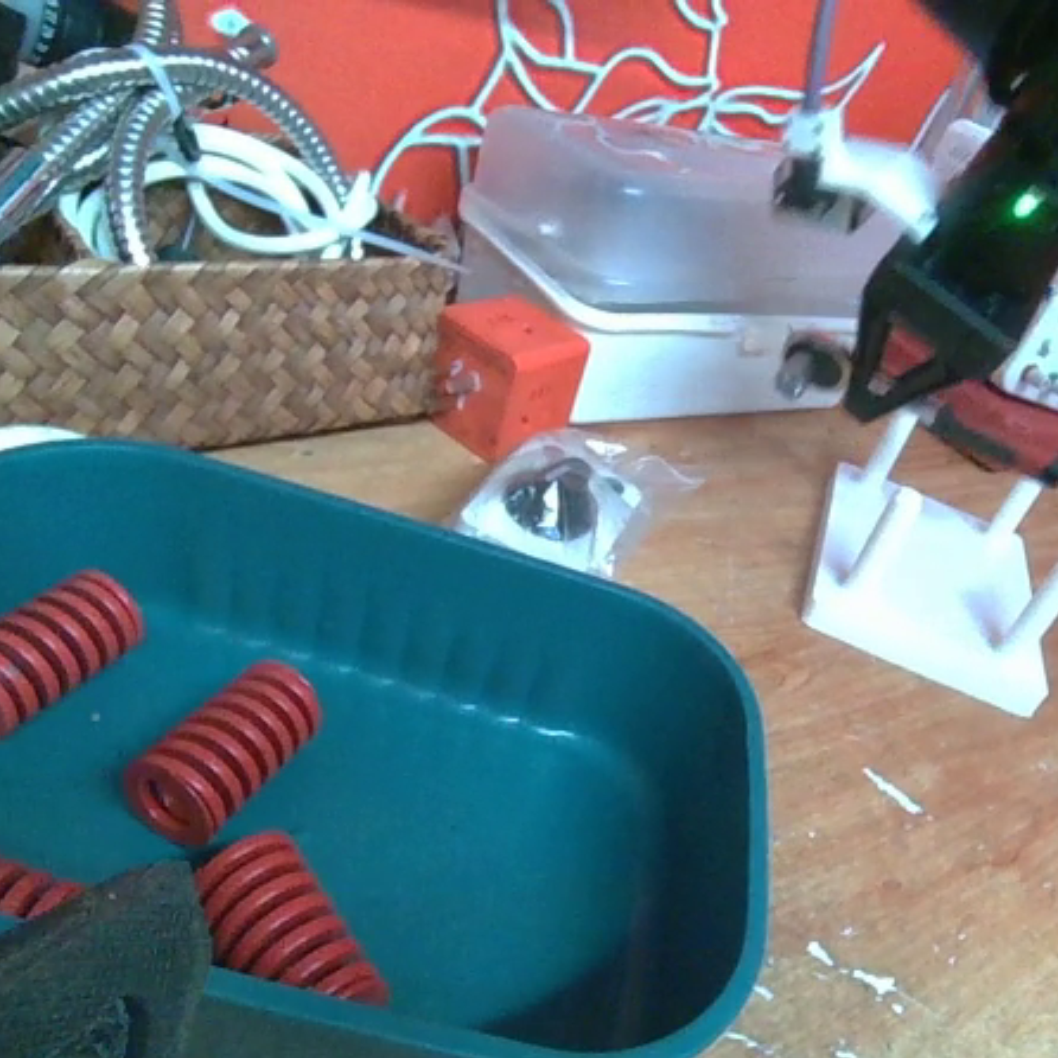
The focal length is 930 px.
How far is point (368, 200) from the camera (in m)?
0.432
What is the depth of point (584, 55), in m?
0.588
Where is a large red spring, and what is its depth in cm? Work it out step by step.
Position in the image: (22, 663)
Edge pixels: (12, 612), (59, 695)
Apparent span = √((59 - 12)² + (695 - 612)²) = 95 px
Physical span ≈ 2.7 cm
Distance = focal length · physical span / apparent span = 930 · 2.7 / 95 = 26.4 cm
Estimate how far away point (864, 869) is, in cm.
33.4
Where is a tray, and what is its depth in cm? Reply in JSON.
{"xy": [523, 805], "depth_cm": 30.6}
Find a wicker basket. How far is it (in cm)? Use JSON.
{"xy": [202, 354], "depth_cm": 36.4}
